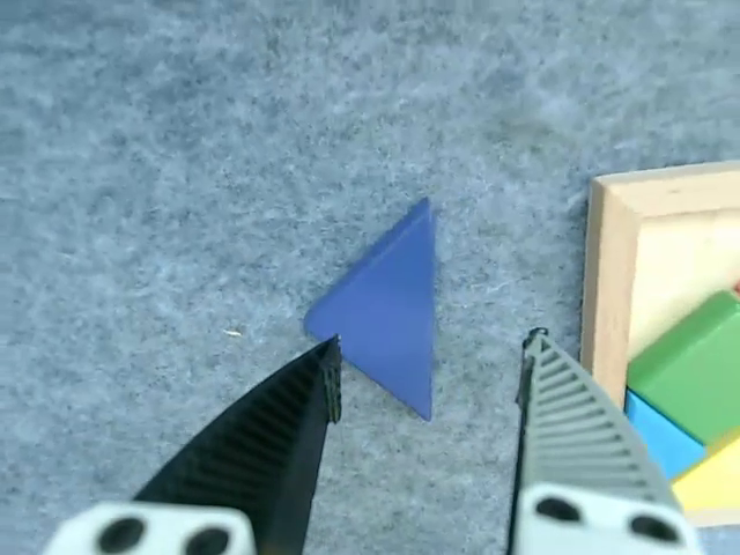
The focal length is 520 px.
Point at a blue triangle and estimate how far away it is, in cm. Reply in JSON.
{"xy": [387, 306], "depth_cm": 13.8}
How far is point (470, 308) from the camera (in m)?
0.143
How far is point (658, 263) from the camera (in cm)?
13.4
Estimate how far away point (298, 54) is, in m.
0.115
